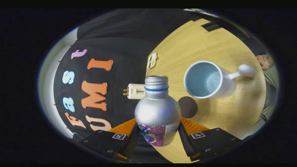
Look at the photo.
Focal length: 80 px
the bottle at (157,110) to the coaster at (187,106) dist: 16.6 centimeters.
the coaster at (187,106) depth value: 21.1 centimeters.
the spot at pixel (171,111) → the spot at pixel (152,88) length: 3.8 centimeters.
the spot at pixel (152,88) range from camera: 9.3 centimeters.
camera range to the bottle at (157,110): 8.8 centimeters.
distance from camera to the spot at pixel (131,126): 10.1 centimeters.
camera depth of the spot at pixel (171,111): 8.9 centimeters.
